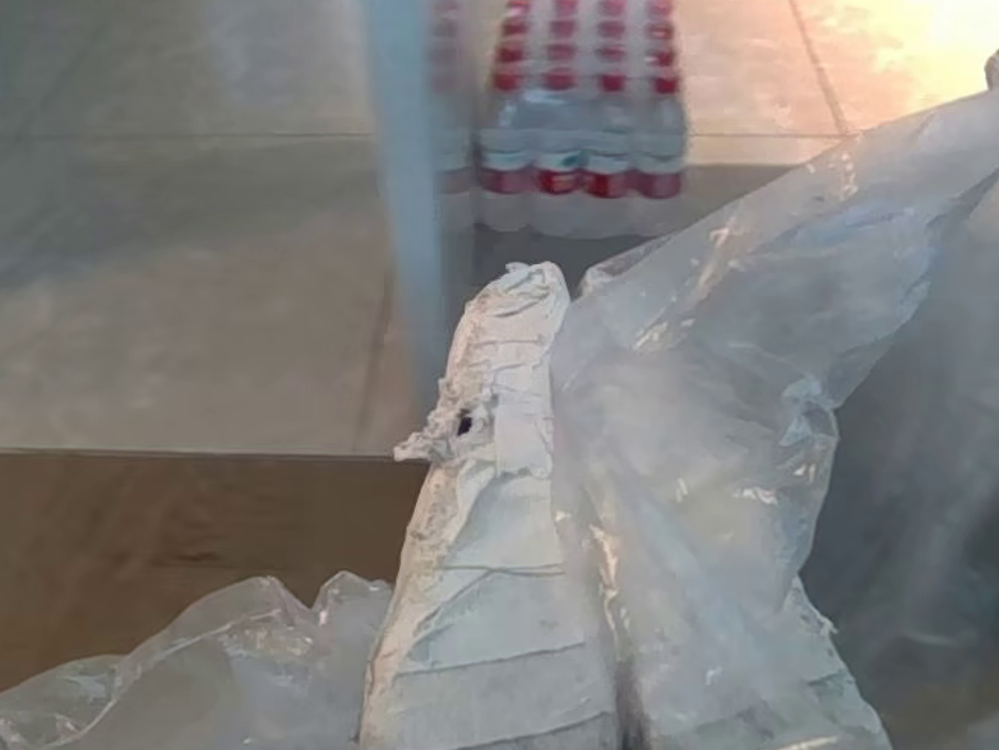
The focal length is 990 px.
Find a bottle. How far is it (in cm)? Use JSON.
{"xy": [504, 138], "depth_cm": 117.9}
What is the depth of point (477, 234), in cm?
124.9
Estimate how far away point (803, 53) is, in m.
1.587
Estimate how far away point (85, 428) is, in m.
1.040
